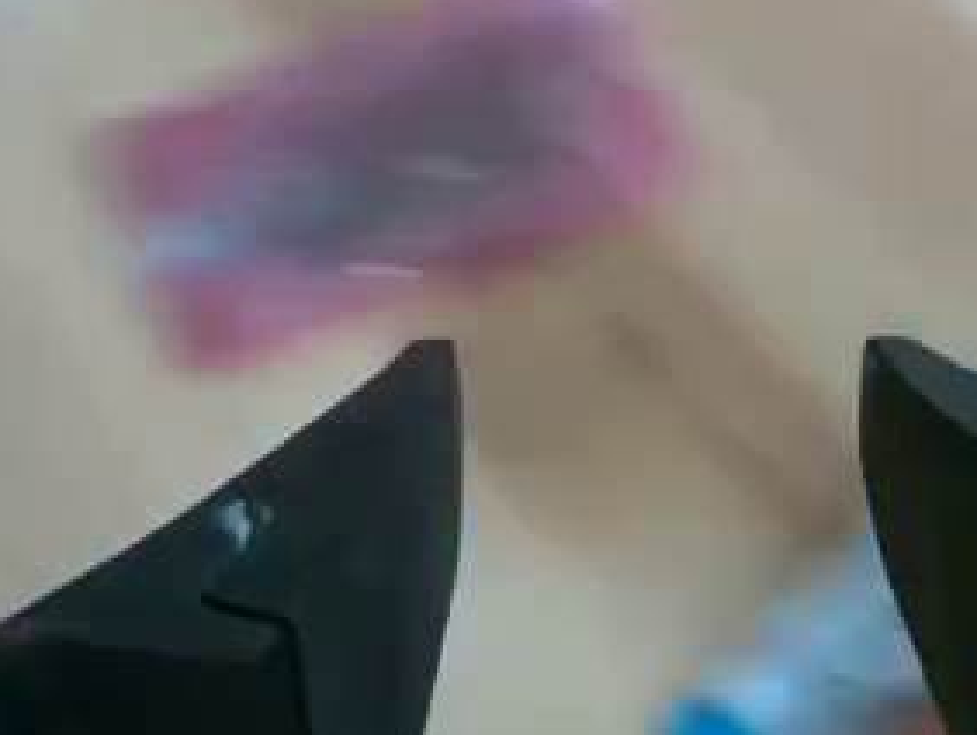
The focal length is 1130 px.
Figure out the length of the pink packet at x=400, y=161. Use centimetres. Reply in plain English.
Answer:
The true length of the pink packet at x=400, y=161, not its pixel size, is 11.1 cm.
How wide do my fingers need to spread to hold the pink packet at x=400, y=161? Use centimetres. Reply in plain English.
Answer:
The real width of the pink packet at x=400, y=161 is roughly 5.7 cm.
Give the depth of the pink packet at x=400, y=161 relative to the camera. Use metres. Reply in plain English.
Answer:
The depth of the pink packet at x=400, y=161 is 0.230 m.
